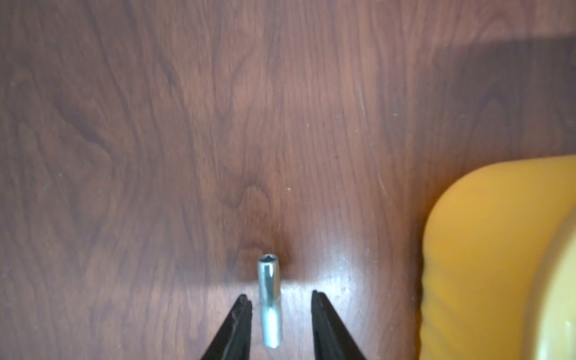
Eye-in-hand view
Per the wrist feed, pointing the jaws at the box seen at x=483, y=249 needs a move up.
Only counting the approach direction, the slim socket seen at x=268, y=280 is forward of the fingertip plane by 1.2 centimetres.
The off-center distance of the box seen at x=483, y=249 from the gripper centerline is 7.4 centimetres to the right.
The lateral offset of the slim socket seen at x=268, y=280 from the gripper fingertips is 0.9 centimetres to the left.
